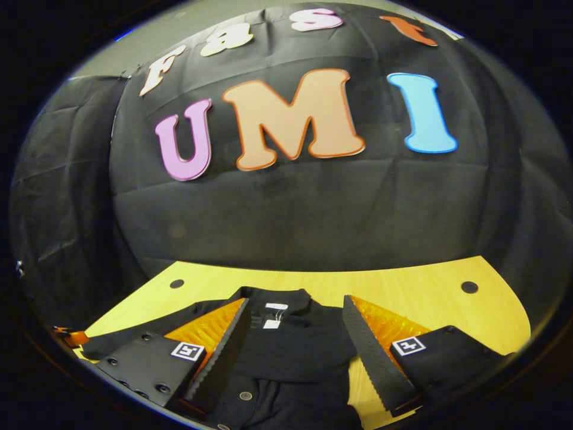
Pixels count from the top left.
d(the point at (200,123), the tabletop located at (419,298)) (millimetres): 827
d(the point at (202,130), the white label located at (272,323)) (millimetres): 642
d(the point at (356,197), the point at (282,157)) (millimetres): 234
